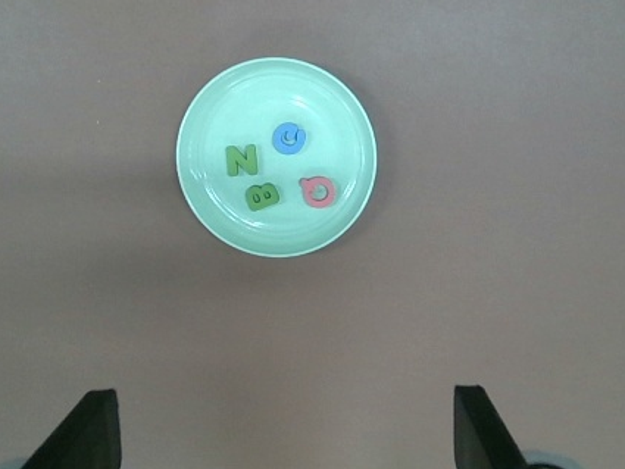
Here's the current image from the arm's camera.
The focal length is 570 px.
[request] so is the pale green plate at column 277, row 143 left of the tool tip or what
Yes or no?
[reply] yes
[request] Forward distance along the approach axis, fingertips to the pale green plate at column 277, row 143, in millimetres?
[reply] I'd say 426 mm.
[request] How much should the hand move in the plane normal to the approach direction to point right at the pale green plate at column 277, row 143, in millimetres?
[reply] Go 33 mm to the left and 59 mm up.
